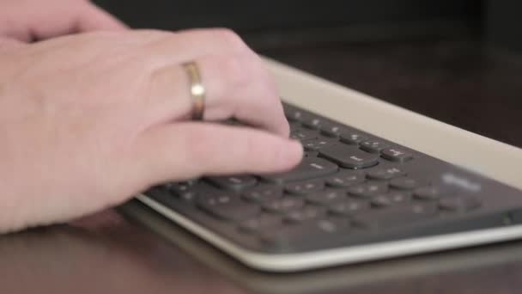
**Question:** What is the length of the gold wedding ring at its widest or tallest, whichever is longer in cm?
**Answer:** 2.1 centimetres.

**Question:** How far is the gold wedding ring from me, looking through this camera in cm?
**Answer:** 51.4 centimetres.

